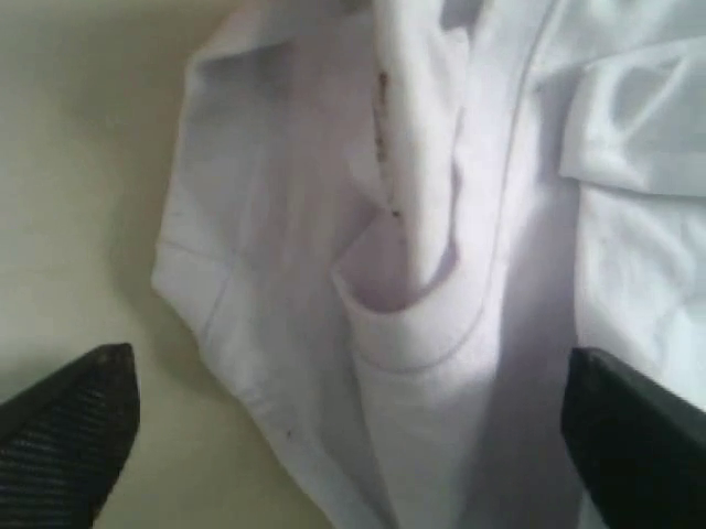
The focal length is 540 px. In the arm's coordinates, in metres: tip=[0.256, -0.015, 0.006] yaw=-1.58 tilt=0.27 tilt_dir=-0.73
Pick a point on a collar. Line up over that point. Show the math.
Collar: pixel (414, 331)
Spot straight below the gripper: (358, 385)
Gap right in the image: about 0.009 m
Gap up in the image: about 0.016 m
Image right, in the arm's axes = (cos(yaw), sin(yaw)) = (cos(-1.58), sin(-1.58)) = (-0.009, -1.000)
Image up, in the arm's axes = (-sin(yaw), cos(yaw)) = (1.000, -0.009)
Move = gap right * image right + gap up * image up = 0.009 * (-0.009, -1.000) + 0.016 * (1.000, -0.009) = (0.016, -0.009) m
New position = tip + move = (0.256, -0.015) + (0.016, -0.009) = (0.272, -0.024) m
Distance to move = sqrt(0.016^2 + (-0.009)^2) = 0.018 m
Lined up to begin with (within 0.02 m)? 0.018 < 0.02, so yes
